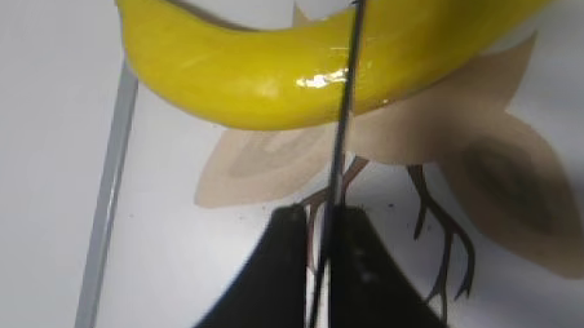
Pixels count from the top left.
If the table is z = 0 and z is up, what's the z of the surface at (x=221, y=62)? Its height is 3.4 centimetres.
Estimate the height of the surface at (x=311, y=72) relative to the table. It's 3.5 centimetres up.
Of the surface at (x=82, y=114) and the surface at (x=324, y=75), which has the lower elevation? It's the surface at (x=82, y=114).
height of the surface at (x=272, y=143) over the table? Its height is 0.0 centimetres.
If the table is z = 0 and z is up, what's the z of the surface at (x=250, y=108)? Its height is 3.2 centimetres.
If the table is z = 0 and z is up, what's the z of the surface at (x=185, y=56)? It's 3.3 centimetres up.
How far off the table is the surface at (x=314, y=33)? It's 3.5 centimetres up.
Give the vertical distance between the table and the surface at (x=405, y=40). It's 3.7 centimetres up.
